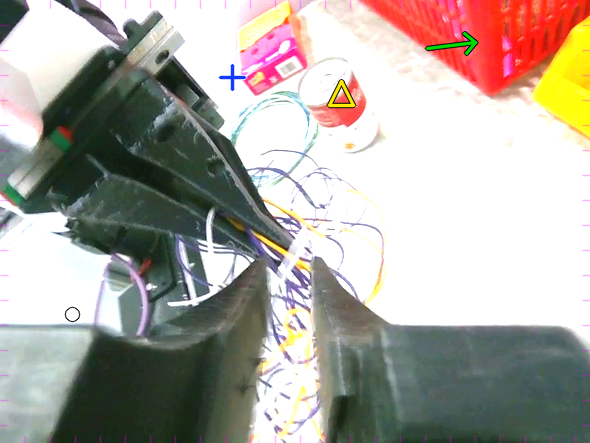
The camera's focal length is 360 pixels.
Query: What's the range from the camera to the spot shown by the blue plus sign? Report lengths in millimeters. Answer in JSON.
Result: {"result_mm": 672}
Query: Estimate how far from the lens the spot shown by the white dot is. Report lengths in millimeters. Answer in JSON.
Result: {"result_mm": 615}
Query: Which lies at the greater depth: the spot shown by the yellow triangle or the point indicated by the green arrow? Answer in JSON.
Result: {"result": "spot shown by the yellow triangle"}
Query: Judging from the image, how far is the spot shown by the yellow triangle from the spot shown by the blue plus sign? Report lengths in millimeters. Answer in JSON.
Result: {"result_mm": 357}
